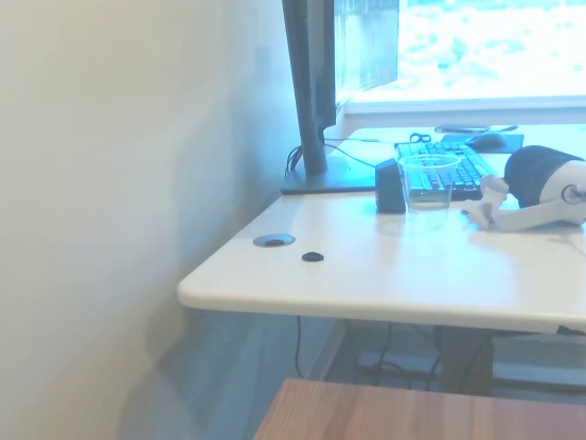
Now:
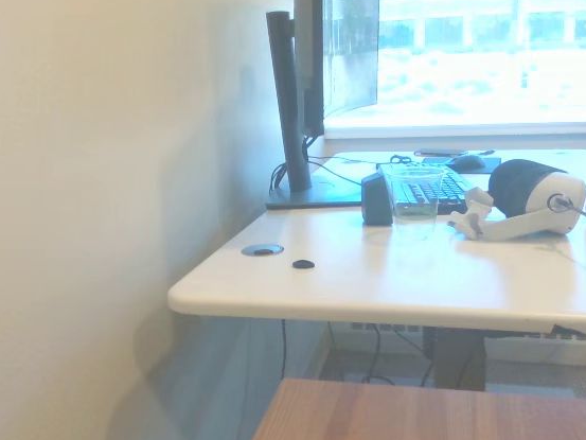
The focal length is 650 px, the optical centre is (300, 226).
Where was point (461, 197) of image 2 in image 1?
[477, 183]
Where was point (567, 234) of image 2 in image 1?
[582, 225]
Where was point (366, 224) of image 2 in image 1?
[379, 211]
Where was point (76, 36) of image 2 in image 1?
[85, 33]
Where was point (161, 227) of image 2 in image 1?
[174, 216]
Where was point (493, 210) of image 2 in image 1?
[508, 197]
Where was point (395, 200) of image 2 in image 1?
[410, 187]
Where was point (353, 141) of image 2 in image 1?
[374, 117]
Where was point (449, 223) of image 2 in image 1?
[463, 211]
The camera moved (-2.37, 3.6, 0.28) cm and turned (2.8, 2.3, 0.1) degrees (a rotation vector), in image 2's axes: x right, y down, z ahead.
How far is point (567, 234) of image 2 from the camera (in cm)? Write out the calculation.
Same point in image 1: (582, 225)
Lens distortion: small
With the camera's turn undone = (582, 225) rotated by (-2.8, -2.3, -0.1) degrees = (552, 256)
Shift in y = 256 - 234 = 22 px
Pixels from centre = 256 - 226 = 30 px
Depth = (focal length * move down - pixels from centre * move ahead) / shift = (650 * 3.6 - 30 * 0.28) / 22 = (2340 - 8.4) / 22 = 2331.6 / 22 = 106.0 cm
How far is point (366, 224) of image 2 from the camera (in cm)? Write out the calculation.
Same point in image 1: (379, 211)
Lens distortion: small
With the camera's turn undone = (379, 211) rotated by (-2.8, -2.3, -0.1) degrees = (353, 243)
Shift in y = 243 - 224 = 19 px
Pixels from centre = 243 - 226 = 17 px
Depth = (focal length * move down - pixels from centre * move ahead) / shift = (650 * 3.6 - 17 * 0.28) / 19 = (2340 - 4.76) / 19 = 2335.24 / 19 = 122.9 cm
